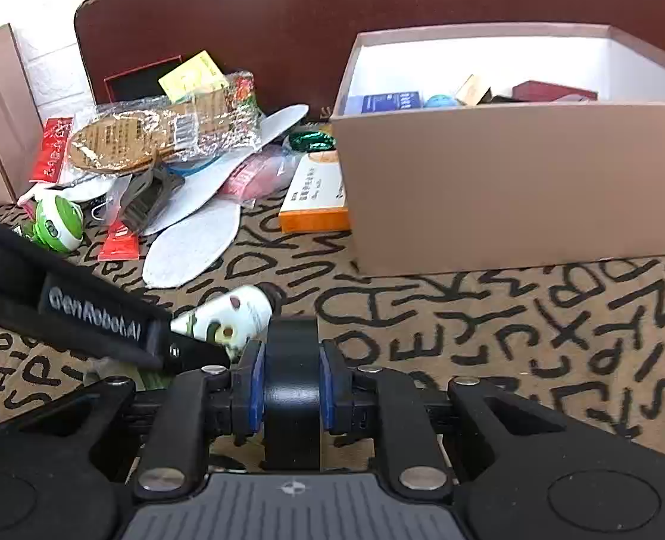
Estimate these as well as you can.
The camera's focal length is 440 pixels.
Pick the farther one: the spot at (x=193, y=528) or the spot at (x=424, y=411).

spot at (x=424, y=411)

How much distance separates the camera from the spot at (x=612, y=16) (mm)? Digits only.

375

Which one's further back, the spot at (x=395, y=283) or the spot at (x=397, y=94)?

spot at (x=397, y=94)

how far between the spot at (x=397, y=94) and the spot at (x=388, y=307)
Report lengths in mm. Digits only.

229

